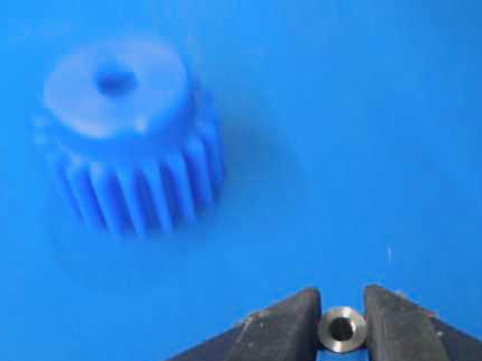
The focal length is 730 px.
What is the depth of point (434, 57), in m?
0.33
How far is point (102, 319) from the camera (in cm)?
24.8
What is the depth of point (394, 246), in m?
0.27
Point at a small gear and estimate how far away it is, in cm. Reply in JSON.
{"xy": [130, 143], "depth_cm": 24.2}
